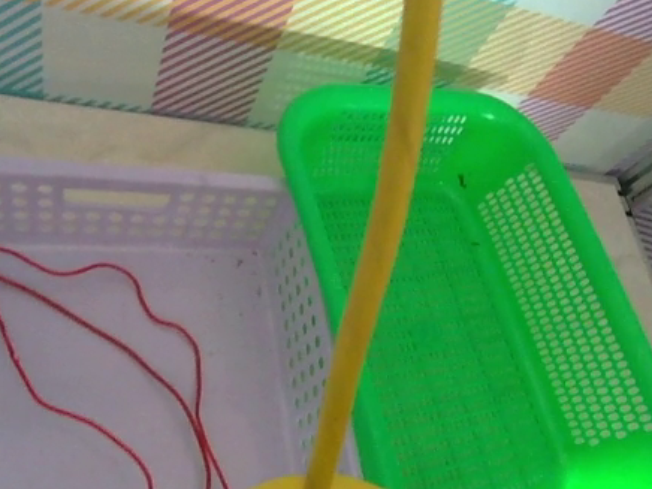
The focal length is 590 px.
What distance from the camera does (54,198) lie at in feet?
1.224

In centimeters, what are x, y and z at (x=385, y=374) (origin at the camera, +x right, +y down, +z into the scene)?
(4.7, 10.4, 46.5)

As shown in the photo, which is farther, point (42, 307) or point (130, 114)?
point (130, 114)

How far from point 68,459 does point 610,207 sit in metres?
0.632

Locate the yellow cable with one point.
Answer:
[382,219]

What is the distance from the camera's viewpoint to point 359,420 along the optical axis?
0.345 meters

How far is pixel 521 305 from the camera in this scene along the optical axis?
541mm

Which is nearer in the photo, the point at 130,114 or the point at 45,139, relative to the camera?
the point at 45,139

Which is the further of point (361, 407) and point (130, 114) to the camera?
point (130, 114)

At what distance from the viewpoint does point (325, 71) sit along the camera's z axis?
51.9cm

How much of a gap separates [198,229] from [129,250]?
0.054 m

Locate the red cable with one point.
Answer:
(196, 419)

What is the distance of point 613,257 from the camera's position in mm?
656

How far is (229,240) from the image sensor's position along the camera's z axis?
45.5 centimetres

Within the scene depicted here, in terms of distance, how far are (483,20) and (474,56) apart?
40 mm

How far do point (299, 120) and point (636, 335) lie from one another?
1.021 ft

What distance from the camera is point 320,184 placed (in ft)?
1.739

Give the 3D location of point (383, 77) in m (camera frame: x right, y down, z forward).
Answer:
(0.051, -0.148, 0.537)

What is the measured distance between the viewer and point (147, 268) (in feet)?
1.421
